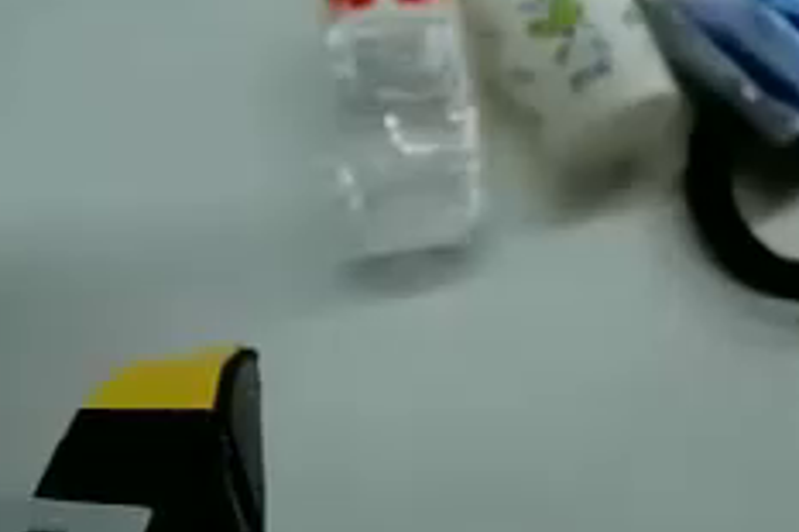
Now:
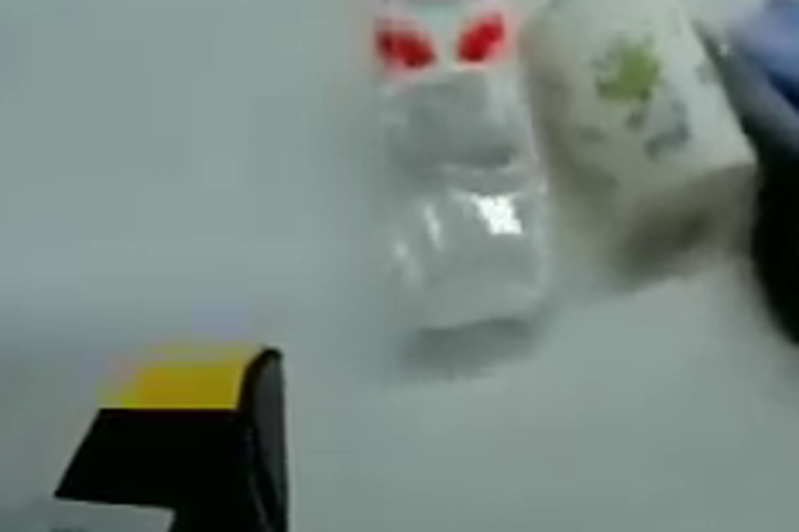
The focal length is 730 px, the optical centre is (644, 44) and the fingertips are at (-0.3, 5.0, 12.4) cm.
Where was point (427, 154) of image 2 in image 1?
[369, 91]
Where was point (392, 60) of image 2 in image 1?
[338, 4]
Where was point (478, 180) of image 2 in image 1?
[416, 114]
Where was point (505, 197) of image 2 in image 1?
[441, 130]
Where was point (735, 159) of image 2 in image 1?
[657, 92]
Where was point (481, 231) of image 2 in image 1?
[419, 161]
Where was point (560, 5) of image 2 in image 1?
out of view
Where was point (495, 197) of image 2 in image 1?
[432, 130]
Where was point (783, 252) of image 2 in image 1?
[715, 192]
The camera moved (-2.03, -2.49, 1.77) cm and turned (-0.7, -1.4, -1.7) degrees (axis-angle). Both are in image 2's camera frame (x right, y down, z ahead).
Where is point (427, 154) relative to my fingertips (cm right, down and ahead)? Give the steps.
In image 1: (369, 91)
Lens distortion: small
With the camera's turn undone = (369, 91) rotated by (0.7, 1.4, 1.7) degrees = (388, 74)
Shift in y = 74 - 154 = -80 px
Pixels from centre = 74 - 44 = 30 px
Depth = (focal length * move down - pixels from centre * move ahead) / shift = (730 * (-2.49) - 30 * 1.77) / (-80) = (-1817.7 - 53.1) / (-80) = -1870.8 / (-80) = 23.4 cm
Right of the camera ~ -7.2 cm
Down from the camera ~ 3.7 cm
Offset = (right, down, depth) - fingertips = (-7.2, 3.7, 23.4) - (-0.3, 5.0, 12.4) = (-6.9, -1.3, 11.0) cm
Between the fingers? no
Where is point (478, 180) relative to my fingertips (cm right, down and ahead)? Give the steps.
In image 1: (416, 114)
Lens distortion: small
With the camera's turn undone = (416, 114) rotated by (0.7, 1.4, 1.7) degrees = (434, 98)
Shift in y = 98 - 180 = -82 px
Pixels from centre = 98 - 44 = 54 px
Depth = (focal length * move down - pixels from centre * move ahead) / shift = (730 * (-2.49) - 54 * 1.77) / (-82) = (-1817.7 - 95.58) / (-82) = -1913.28 / (-82) = 23.3 cm
Right of the camera ~ -5.5 cm
Down from the camera ~ 4.5 cm
Offset = (right, down, depth) - fingertips = (-5.5, 4.5, 23.3) - (-0.3, 5.0, 12.4) = (-5.2, -0.5, 10.9) cm
Between the fingers? no
